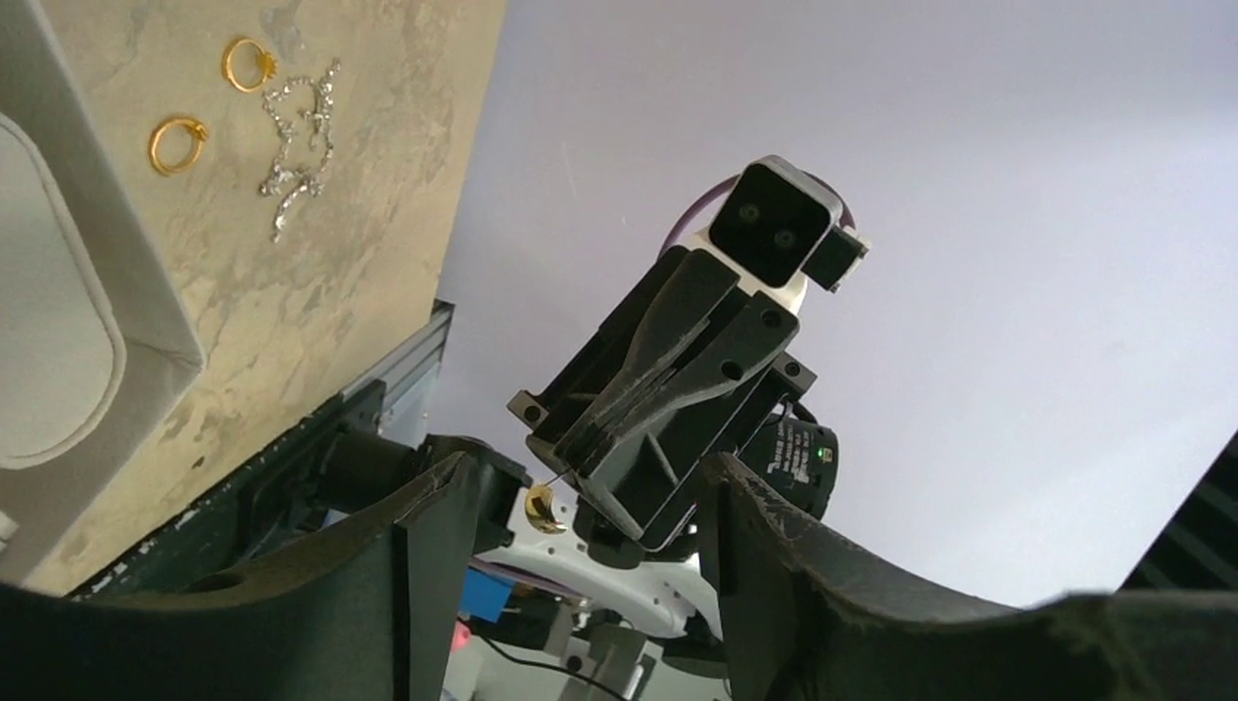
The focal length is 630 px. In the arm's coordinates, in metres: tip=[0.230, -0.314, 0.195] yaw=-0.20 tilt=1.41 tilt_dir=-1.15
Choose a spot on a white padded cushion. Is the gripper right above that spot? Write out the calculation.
White padded cushion: at (62, 343)
Where the gripper would land: (153, 341)
Error right in the image ≈ 0.005 m (measured in the arm's xy plane; from this camera angle, the point appears left of the landing spot)
Error up in the image ≈ 0.026 m
Image right, in the arm's axes = (cos(yaw), sin(yaw)) = (cos(-0.20), sin(-0.20)) = (0.980, -0.199)
Image up, in the arm's axes = (-sin(yaw), cos(yaw)) = (0.199, 0.980)
Move = error right × image right + error up × image up = 0.005 × (0.980, -0.199) + 0.026 × (0.199, 0.980) = (0.010, 0.024) m
New position = tip + move = (0.230, -0.314) + (0.010, 0.024) = (0.240, -0.290) m
Length of the move = √(0.010² + 0.024²) = 0.026 m
Lined up (within 0.02 m)? 0.026 ≥ 0.02, so no
